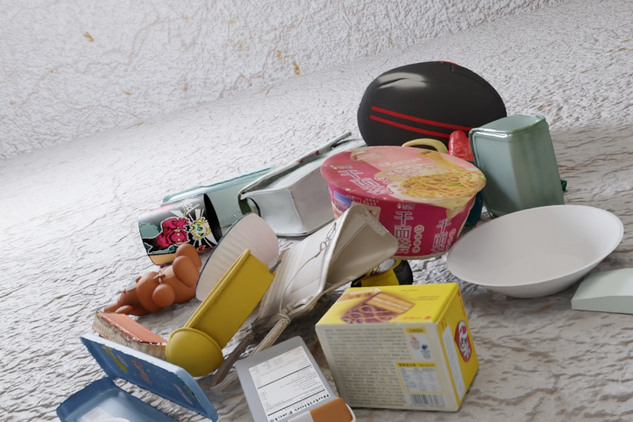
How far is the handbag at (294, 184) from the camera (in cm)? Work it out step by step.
Edges: (240, 209), (365, 145)
Real size across the view ≈ 21.2 cm
Apparent size = √((365 − 240)² + (209 − 145)²) = 140 px
Focal length ≈ 720 px
Distance = focal length × real size / apparent size = 720 × 21.2 / 140 = 109.0 cm
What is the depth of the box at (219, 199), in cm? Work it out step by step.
Edges: (164, 198), (272, 169)
Real size across the view ≈ 18.2 cm
Apparent size = √((272 − 164)² + (198 − 169)²) = 112 px
Distance = focal length × real size / apparent size = 720 × 18.2 / 112 = 117.0 cm
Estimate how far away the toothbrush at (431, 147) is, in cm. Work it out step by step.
Edges: (420, 145), (566, 189)
Real size across the view ≈ 19.6 cm
Apparent size = √((566 − 420)² + (189 − 145)²) = 152 px
Distance = focal length × real size / apparent size = 720 × 19.6 / 152 = 92.8 cm
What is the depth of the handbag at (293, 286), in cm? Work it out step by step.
Edges: (212, 380), (395, 238)
Real size across the view ≈ 22.7 cm
Apparent size = √((395 − 212)² + (380 − 238)²) = 232 px
Distance = focal length × real size / apparent size = 720 × 22.7 / 232 = 70.4 cm
